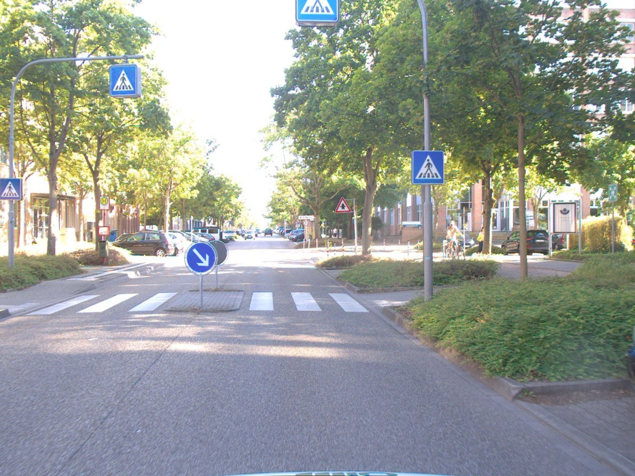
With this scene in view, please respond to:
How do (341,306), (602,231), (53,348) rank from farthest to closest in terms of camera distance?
(602,231)
(341,306)
(53,348)

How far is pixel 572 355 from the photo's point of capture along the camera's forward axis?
6628 millimetres

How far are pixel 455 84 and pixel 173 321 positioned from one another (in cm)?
723

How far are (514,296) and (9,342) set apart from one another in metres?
7.30

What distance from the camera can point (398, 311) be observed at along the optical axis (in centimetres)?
1232

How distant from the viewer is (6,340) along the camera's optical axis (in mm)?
9666

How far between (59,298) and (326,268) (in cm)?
1368

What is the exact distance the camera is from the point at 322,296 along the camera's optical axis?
16.1m

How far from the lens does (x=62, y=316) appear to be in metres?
12.4

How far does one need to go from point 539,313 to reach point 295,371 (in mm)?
2813

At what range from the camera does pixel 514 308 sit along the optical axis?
768 cm

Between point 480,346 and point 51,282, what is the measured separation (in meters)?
15.4

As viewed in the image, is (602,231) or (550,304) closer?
(550,304)

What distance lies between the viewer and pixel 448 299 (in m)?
10.4

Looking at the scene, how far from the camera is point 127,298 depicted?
1547cm

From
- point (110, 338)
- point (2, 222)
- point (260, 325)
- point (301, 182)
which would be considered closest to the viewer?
point (110, 338)

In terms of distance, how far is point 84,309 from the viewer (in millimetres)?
13308

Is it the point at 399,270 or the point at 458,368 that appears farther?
the point at 399,270

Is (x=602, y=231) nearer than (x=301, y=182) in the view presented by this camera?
Yes

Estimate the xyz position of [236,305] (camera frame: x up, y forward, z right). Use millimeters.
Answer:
(-1341, 13386, -1699)

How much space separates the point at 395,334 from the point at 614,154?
3511 centimetres

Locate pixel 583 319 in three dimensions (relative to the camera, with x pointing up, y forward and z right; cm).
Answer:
(-84, 690, 285)

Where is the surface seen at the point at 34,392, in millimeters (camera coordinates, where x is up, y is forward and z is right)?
(-1456, 6337, -2804)
